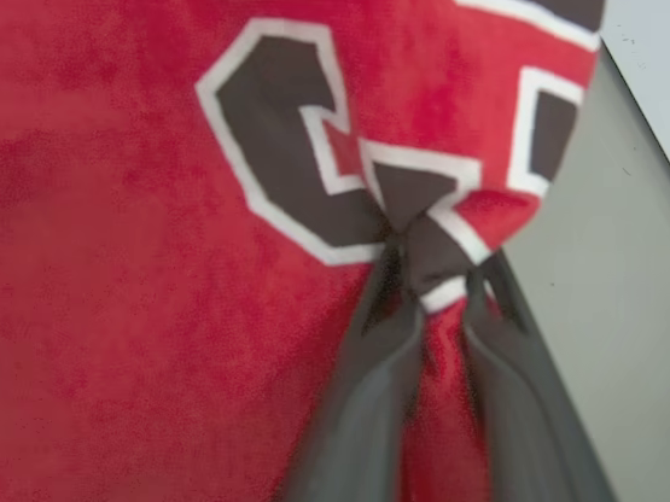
Prompt: camera to the surface at (38,345) distance pls
Give it in centimeters. No need to be exact.
Response: From the look of it, the surface at (38,345) is 13 cm from the camera.

Prompt: Report the depth value at the surface at (48,159). Give it in centimeters. No need to be exact.
Response: The surface at (48,159) has a depth from the camera of 13 cm.

Prompt: Give the depth of the surface at (65,111) relative to the camera. Give it in centimeters. No need to be exact.
Response: The surface at (65,111) has a depth from the camera of 13 cm.

Prompt: Can you tell how far the surface at (79,117) is from the camera? Give it in centimeters. No need to be exact.
Response: From the lens, the surface at (79,117) is about 13 cm away.

Prompt: How far off is the surface at (100,95) from whoever took this picture? Give it in centimeters. No need to be exact.
Response: The camera is separated from the surface at (100,95) by 13 cm.

